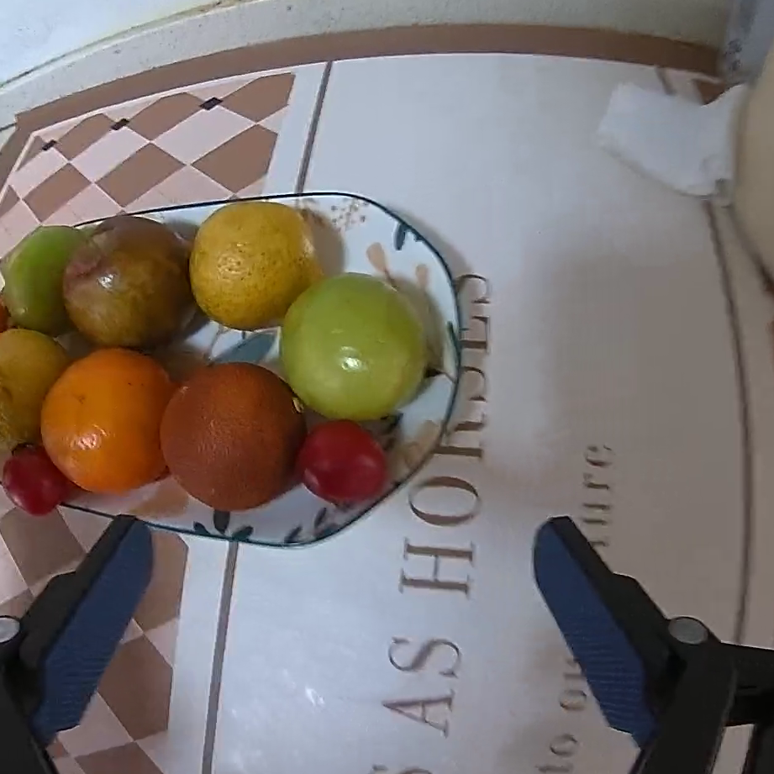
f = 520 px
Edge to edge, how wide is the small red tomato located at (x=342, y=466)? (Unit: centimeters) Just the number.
3.0
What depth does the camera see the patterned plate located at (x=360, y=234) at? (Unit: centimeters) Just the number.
22.6
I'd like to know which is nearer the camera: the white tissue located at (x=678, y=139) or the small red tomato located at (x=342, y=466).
small red tomato
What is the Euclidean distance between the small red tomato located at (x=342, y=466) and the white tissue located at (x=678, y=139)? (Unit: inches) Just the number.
9.7
